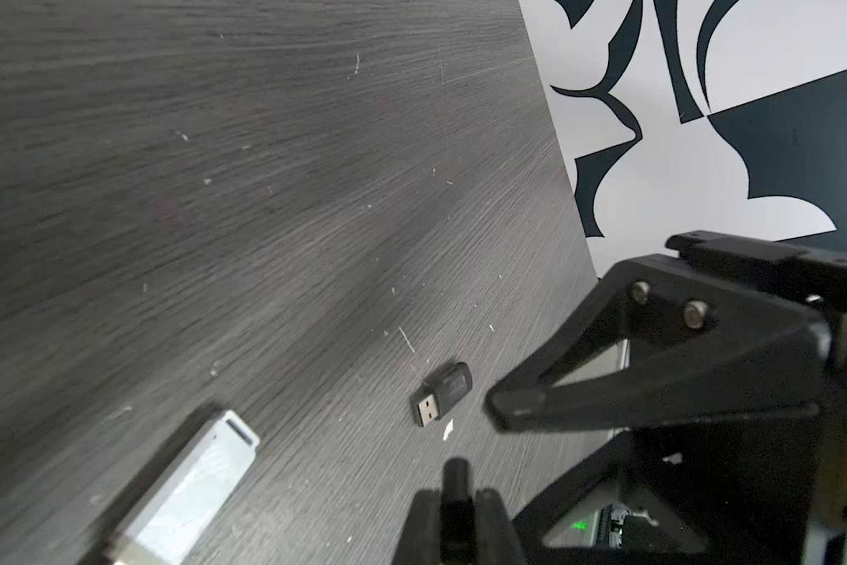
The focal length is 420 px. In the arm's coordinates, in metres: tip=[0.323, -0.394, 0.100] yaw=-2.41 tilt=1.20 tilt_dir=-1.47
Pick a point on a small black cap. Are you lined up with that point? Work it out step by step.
Small black cap: at (454, 482)
Spot straight below the gripper: (242, 501)
Error right in the picture ≈ -0.007 m (measured in the arm's xy plane; from this camera angle, the point appears right of the landing spot)
Error up in the picture ≈ 0.007 m
Picture right, in the arm's axes = (cos(yaw), sin(yaw)) = (cos(-2.41), sin(-2.41)) = (-0.744, -0.668)
Picture up, in the arm's axes = (-sin(yaw), cos(yaw)) = (0.668, -0.744)
Move = error right × picture right + error up × picture up = -0.007 × (-0.744, -0.668) + 0.007 × (0.668, -0.744) = (0.010, -0.001) m
Target = tip + move = (0.323, -0.394) + (0.010, -0.001) = (0.333, -0.395) m
Distance to move = √(0.010² + (-0.001)²) = 0.010 m
Lined up (within 0.02 m)? 0.010 < 0.02, so yes
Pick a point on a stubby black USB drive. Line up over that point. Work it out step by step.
Stubby black USB drive: at (444, 402)
Spot straight below the gripper: (242, 501)
Error right in the picture ≈ 0.104 m
Error up in the picture ≈ 0.038 m
Picture right, in the arm's axes = (cos(yaw), sin(yaw)) = (cos(-2.41), sin(-2.41)) = (-0.744, -0.668)
Picture up, in the arm's axes = (-sin(yaw), cos(yaw)) = (0.668, -0.744)
Move = error right × picture right + error up × picture up = 0.104 × (-0.744, -0.668) + 0.038 × (0.668, -0.744) = (-0.052, -0.098) m
Target = tip + move = (0.323, -0.394) + (-0.052, -0.098) = (0.271, -0.492) m
Distance to move = √((-0.052)² + (-0.098)²) = 0.111 m
Already lined up (within 0.02 m)? 0.111 ≥ 0.02, so no
